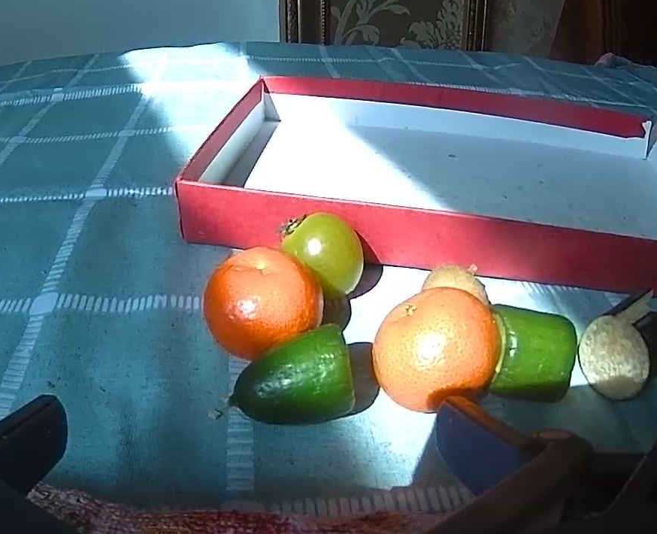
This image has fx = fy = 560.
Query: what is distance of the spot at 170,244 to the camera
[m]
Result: 0.269
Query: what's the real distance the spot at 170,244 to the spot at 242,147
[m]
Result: 0.114
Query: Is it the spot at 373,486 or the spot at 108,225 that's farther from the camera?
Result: spot at 108,225
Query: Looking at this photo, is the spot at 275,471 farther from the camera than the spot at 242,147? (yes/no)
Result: no
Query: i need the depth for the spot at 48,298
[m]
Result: 0.228
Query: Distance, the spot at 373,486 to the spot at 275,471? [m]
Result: 0.031
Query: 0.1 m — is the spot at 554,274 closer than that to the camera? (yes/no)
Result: no
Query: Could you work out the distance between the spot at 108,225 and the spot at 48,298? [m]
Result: 0.065
